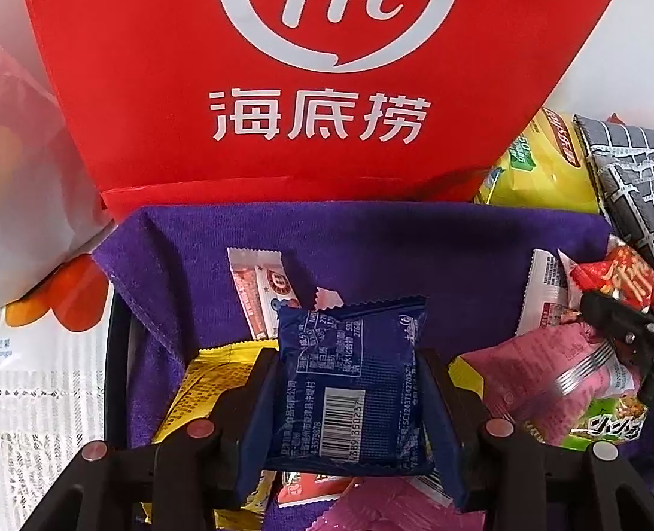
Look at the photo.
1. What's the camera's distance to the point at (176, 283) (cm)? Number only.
17.9
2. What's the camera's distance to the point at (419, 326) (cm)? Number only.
11.8
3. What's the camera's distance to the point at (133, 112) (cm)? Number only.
12.8
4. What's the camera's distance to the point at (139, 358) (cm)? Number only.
15.1
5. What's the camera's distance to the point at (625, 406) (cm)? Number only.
14.5
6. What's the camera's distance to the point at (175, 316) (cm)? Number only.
17.0
